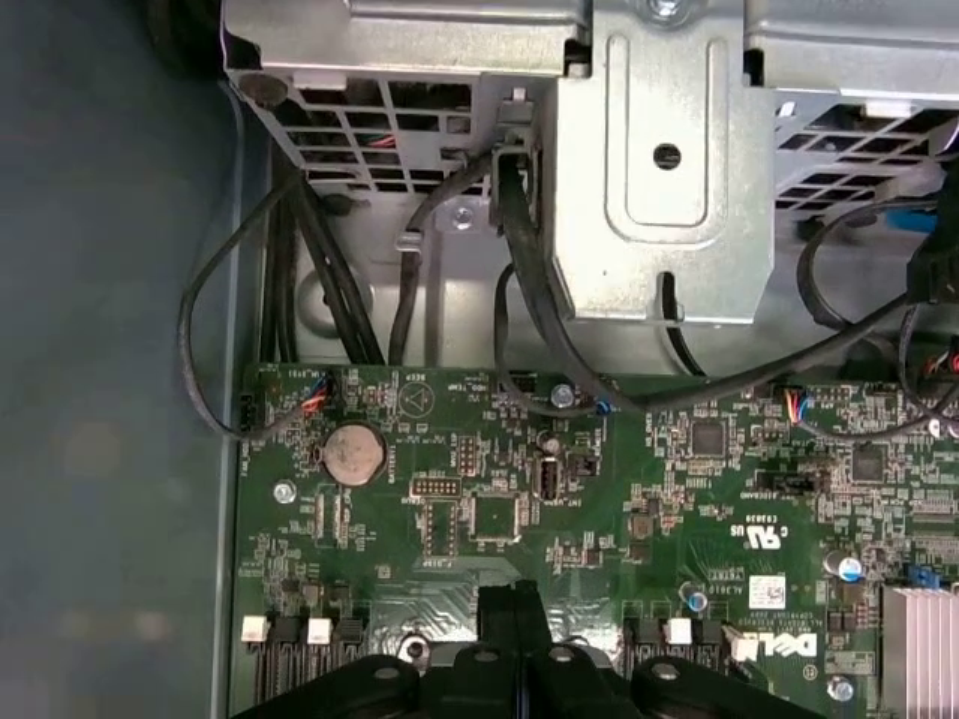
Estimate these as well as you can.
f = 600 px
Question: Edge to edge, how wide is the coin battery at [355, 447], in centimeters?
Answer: 2 cm

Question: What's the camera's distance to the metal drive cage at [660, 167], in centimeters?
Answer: 13 cm

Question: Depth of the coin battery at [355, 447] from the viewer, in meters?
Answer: 0.20 m

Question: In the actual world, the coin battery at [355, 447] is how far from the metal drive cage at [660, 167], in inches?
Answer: 5 in

